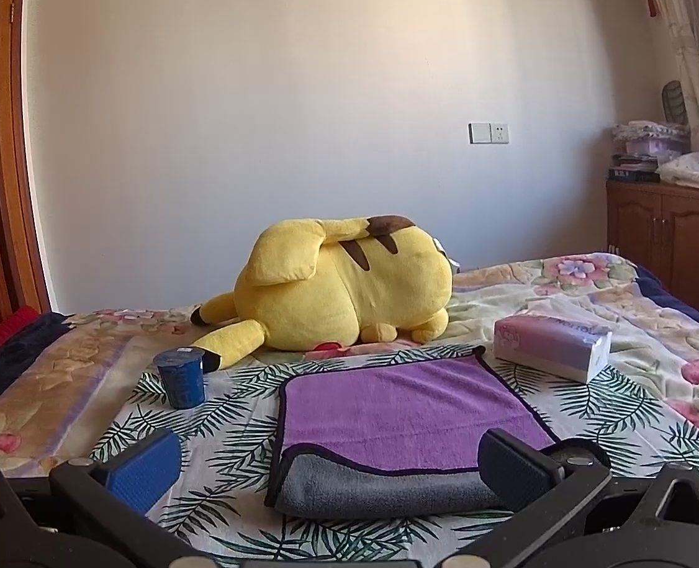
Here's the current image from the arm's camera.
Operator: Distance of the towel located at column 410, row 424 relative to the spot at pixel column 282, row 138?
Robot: 1.45 m
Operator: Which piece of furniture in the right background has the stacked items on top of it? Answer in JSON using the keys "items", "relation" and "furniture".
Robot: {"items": "stacked items", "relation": "on", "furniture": "wooden cabinet"}
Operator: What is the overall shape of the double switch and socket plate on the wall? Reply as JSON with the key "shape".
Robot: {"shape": "rectangle"}
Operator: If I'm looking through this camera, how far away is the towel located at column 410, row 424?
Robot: 0.48 m
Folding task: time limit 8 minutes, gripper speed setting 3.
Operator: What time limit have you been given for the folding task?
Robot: 8 minutes
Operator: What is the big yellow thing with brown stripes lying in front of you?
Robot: A plush toy
